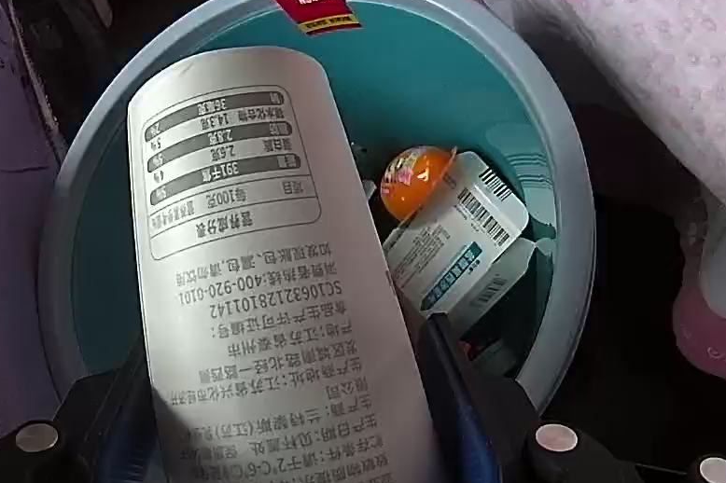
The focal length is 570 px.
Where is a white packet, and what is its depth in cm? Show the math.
Location: (462, 243)
Opposite edges: (419, 207), (508, 290)
Apparent span = √((508 − 419)² + (290 − 207)²) = 122 px
Actual span ≈ 7.0 cm
Depth = focal length × actual span / apparent span = 570 × 7.0 / 122 = 32.7 cm
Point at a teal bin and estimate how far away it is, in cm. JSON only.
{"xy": [84, 183], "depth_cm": 26.5}
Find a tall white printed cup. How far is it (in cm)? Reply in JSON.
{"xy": [271, 295], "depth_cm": 8.4}
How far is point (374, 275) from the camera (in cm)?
9.2
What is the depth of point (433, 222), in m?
0.316
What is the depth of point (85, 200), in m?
0.266
